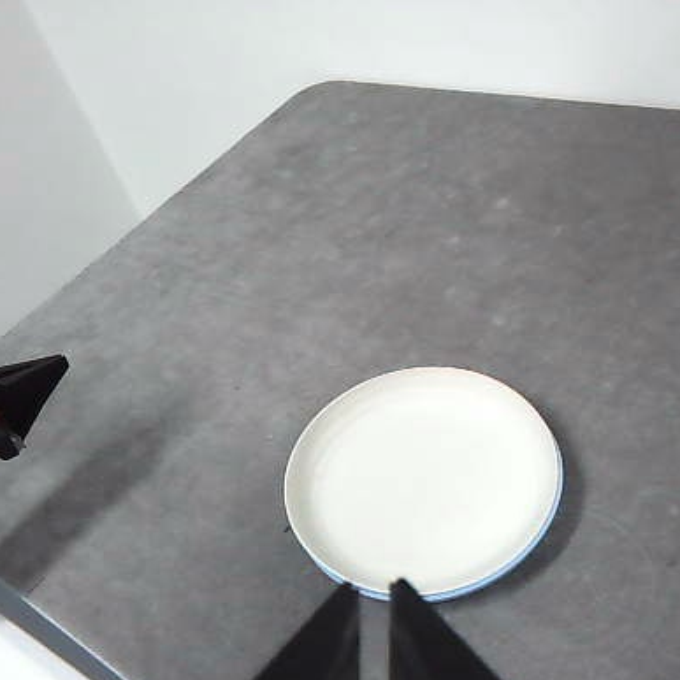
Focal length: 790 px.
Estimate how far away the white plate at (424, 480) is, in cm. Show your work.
Actual size: about 20.5 cm
Edges: (285, 484), (561, 484)
Apparent size = 561 - 285 = 276 px
Depth = focal length * actual size / apparent size = 790 * 20.5 / 276 = 58.7 cm
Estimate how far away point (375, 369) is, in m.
0.701
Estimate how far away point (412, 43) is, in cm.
98.7
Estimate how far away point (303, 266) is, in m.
0.831
